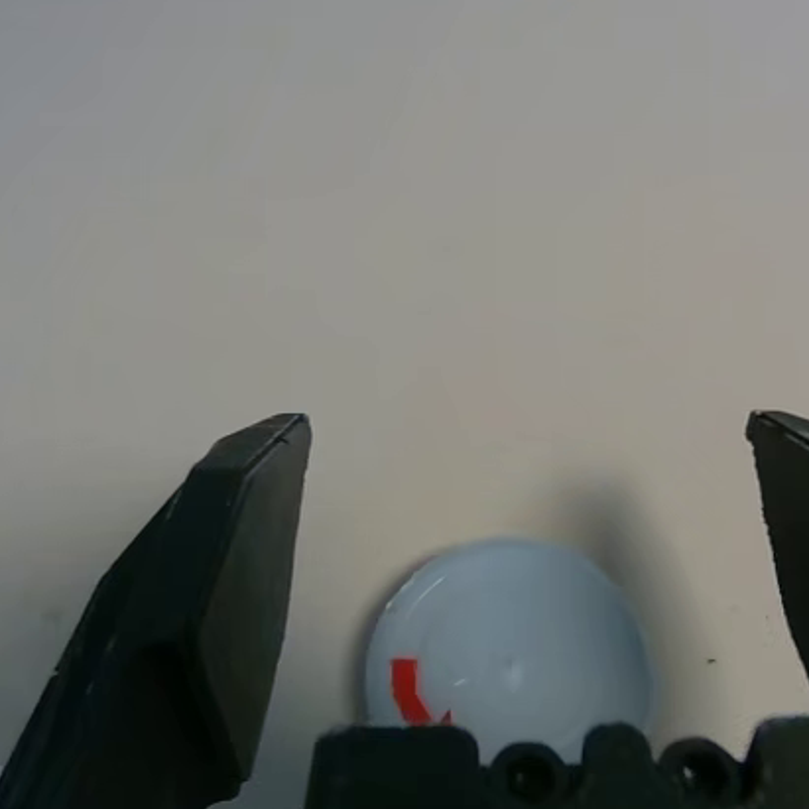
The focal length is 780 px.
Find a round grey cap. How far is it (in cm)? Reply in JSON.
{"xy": [510, 650], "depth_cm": 16.0}
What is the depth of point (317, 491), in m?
0.19
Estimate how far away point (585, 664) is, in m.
0.16
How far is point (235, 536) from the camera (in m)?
0.09
